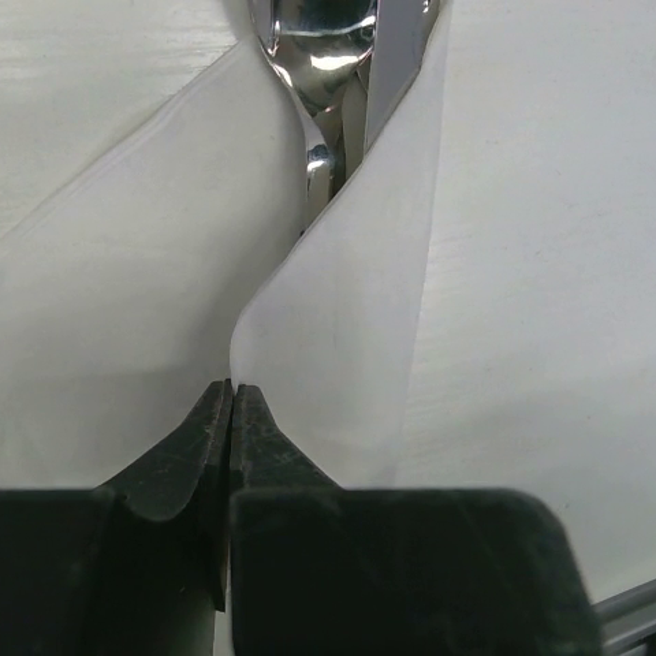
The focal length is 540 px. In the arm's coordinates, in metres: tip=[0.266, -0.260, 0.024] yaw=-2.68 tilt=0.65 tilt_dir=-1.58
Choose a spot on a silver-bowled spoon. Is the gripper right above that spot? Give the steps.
Silver-bowled spoon: pixel (315, 41)
Spot straight below the gripper: (222, 376)
Offset right in the picture ~ 0.024 m
Offset up in the picture ~ 0.090 m
Picture right, in the arm's axes = (cos(yaw), sin(yaw)) = (cos(-2.68), sin(-2.68)) = (-0.895, -0.445)
Picture up, in the arm's axes = (-sin(yaw), cos(yaw)) = (0.445, -0.895)
Move = offset right * picture right + offset up * picture up = 0.024 * (-0.895, -0.445) + 0.090 * (0.445, -0.895) = (0.019, -0.091) m
New position = tip + move = (0.266, -0.260) + (0.019, -0.091) = (0.285, -0.351) m
Length of the move = sqrt(0.019**2 + (-0.091)**2) = 0.093 m
Lined up (within 0.02 m)? 0.093 >= 0.02, so no
